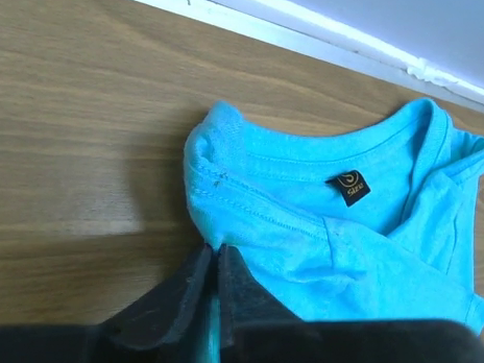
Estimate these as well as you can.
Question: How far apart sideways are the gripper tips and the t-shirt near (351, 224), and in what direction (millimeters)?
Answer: right: 64 millimetres

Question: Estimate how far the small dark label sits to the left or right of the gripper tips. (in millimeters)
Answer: right: 66 millimetres

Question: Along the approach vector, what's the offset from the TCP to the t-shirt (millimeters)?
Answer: 38 millimetres

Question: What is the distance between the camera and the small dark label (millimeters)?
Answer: 208 millimetres

